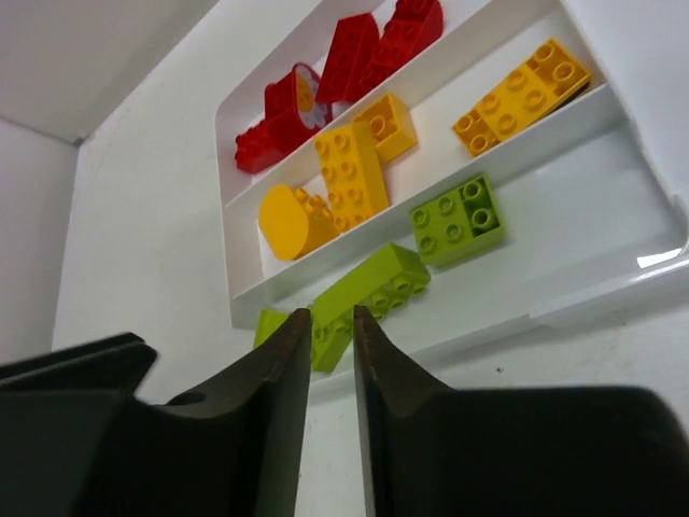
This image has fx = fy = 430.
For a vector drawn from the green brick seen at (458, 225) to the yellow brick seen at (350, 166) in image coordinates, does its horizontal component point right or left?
Left.
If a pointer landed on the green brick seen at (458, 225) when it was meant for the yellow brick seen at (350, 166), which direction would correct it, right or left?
Left.
